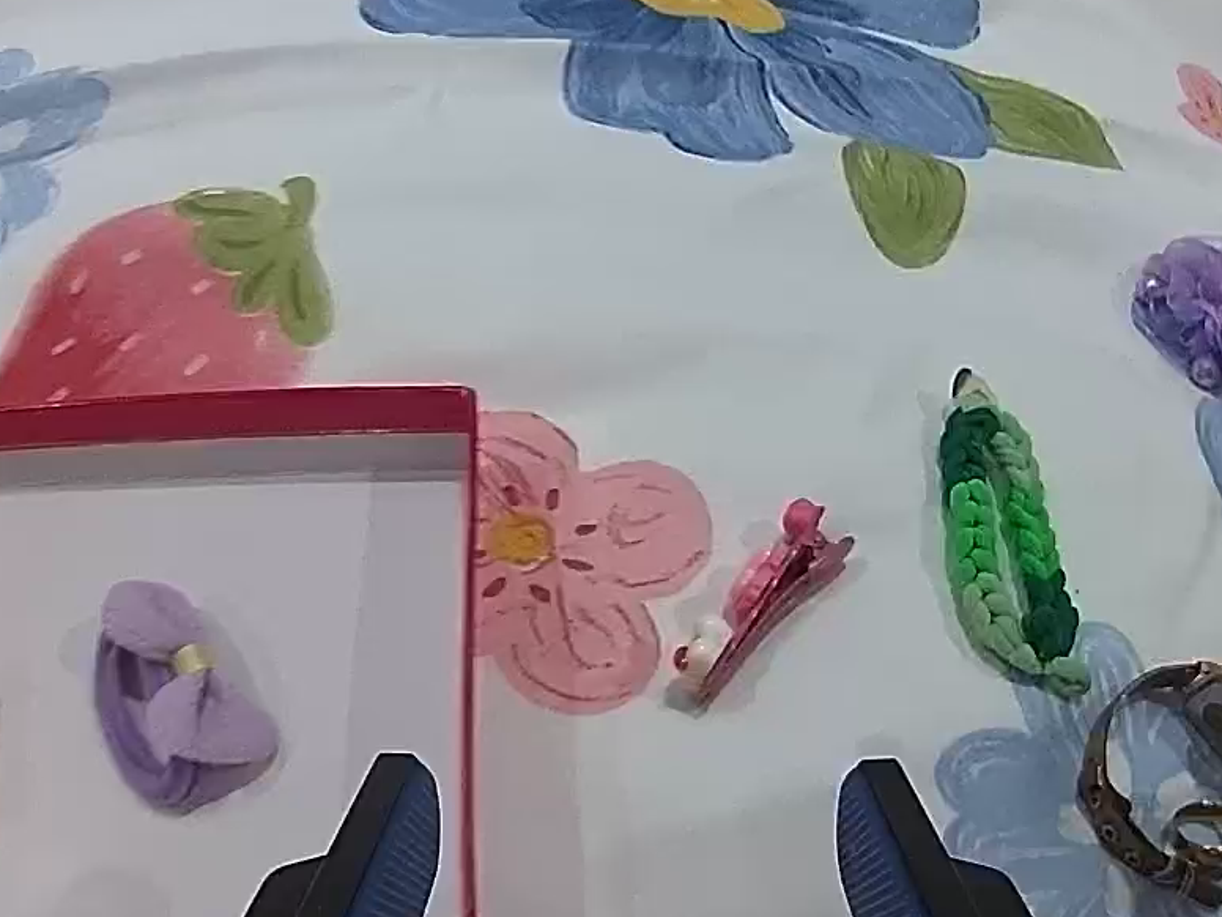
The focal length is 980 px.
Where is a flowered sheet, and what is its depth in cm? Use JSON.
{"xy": [306, 19], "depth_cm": 31.6}
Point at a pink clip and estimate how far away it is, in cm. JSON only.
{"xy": [762, 602], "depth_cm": 22.4}
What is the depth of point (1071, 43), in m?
0.427
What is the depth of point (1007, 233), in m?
0.328
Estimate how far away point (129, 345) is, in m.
0.252
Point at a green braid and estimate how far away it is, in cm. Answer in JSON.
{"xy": [1007, 547], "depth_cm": 24.4}
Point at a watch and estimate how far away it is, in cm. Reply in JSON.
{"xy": [1188, 783], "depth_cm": 22.0}
